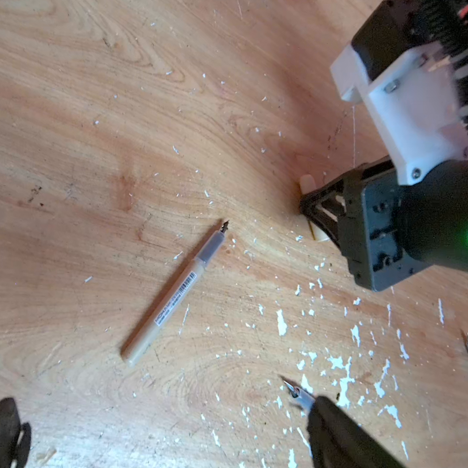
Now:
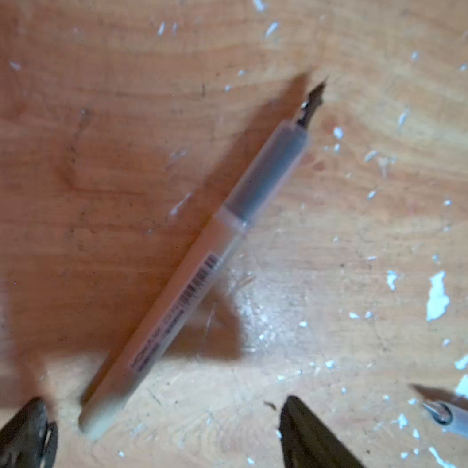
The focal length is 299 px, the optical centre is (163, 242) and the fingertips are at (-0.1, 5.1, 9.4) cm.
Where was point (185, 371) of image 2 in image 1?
[173, 341]
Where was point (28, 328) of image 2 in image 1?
[107, 299]
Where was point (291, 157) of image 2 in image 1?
[218, 243]
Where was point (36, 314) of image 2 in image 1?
[112, 293]
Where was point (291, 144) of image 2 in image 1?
[219, 238]
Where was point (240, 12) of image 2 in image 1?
[201, 196]
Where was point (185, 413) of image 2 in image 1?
[171, 370]
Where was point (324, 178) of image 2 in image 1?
[230, 256]
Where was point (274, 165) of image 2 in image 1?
[214, 244]
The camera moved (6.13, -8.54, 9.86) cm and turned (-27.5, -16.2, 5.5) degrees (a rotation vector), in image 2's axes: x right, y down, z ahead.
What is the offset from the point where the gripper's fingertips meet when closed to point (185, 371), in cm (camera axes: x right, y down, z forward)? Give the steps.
Same point in image 1: (173, 341)
Lens distortion: small
With the camera's turn undone = (173, 341) rotated by (27.5, 16.2, -5.5) degrees = (263, 188)
Parallax in y = 188 - 371 = -183 px
Pixels from centre = 188 - 242 = -54 px
Depth = (focal length · move down - pixels from centre · move ahead) / parallax = (299 · (-8.54) - (-54) · 9.86) / (-183) = (-2553.46 - (-532.44)) / (-183) = -2021.02 / (-183) = 11.0 cm
Right of the camera ≈ 0.8 cm
Down from the camera ≈ 4.4 cm
Offset = (right, down, depth) - fingertips = (0.8, 4.4, 11.0) - (-0.1, 5.1, 9.4) = (0.9, -0.7, 1.6) cm
Between the fingers? no
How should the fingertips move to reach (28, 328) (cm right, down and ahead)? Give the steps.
Same point in image 1: (107, 299)
Lens distortion: small
With the camera's turn undone = (107, 299) rotated by (27.5, 16.2, -5.5) degrees = (192, 153)
Parallax in y = 153 - 328 = -175 px
Pixels from centre = 153 - 242 = -89 px
Depth = (focal length · move down - pixels from centre · move ahead) / parallax = (299 · (-8.54) - (-89) · 9.86) / (-175) = (-2553.46 - (-877.54)) / (-175) = -1675.92 / (-175) = 9.6 cm
Right of the camera = (x - centre x) · depth / focal length = (28 - 163) · 9.6 / 299 = -4.3 cm
Down from the camera = (y - centre y) · depth / focal length = (328 - 242) · 9.6 / 299 = 2.8 cm
Offset = (right, down, depth) - fingertips = (-4.3, 2.8, 9.6) - (-0.1, 5.1, 9.4) = (-4.2, -2.3, 0.2) cm
Between the fingers? no
